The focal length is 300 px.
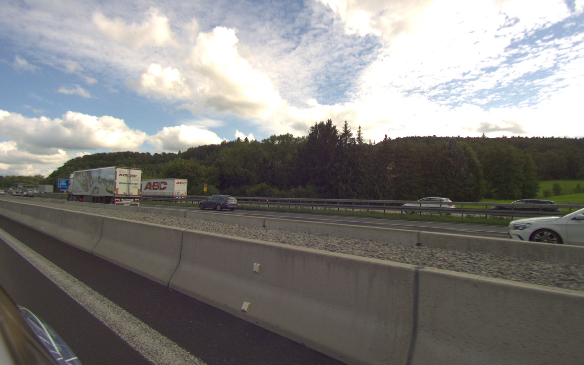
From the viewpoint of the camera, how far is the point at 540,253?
3793 millimetres

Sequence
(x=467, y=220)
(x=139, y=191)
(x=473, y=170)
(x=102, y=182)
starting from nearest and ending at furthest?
1. (x=467, y=220)
2. (x=139, y=191)
3. (x=102, y=182)
4. (x=473, y=170)

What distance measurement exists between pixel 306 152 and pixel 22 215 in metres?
65.7

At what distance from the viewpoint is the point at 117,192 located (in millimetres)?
28772

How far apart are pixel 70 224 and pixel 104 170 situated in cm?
2635

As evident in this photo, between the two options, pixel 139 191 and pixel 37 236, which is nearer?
pixel 37 236

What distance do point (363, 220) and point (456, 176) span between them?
66291 millimetres

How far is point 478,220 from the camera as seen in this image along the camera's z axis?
18988 millimetres

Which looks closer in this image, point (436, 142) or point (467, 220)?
point (467, 220)

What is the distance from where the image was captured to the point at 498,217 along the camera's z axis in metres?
18.8

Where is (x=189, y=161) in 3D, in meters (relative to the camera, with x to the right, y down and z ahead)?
(-24.64, -4.79, 76.51)

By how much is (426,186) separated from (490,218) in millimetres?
58292

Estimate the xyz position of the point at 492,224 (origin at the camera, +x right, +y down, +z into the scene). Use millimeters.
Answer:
(12206, 2477, 18035)

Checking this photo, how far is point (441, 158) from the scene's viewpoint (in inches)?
2953

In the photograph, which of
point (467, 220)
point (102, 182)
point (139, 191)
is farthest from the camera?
point (102, 182)

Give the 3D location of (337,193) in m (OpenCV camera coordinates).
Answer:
(11.15, 2.69, 68.13)

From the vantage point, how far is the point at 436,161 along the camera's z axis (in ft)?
241

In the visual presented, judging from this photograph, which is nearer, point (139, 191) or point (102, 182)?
point (139, 191)

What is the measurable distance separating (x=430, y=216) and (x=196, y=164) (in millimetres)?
58114

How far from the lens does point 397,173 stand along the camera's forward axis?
231 feet

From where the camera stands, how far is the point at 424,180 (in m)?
71.8

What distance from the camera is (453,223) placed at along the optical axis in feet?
61.8

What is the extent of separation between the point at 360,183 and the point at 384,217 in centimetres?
4703
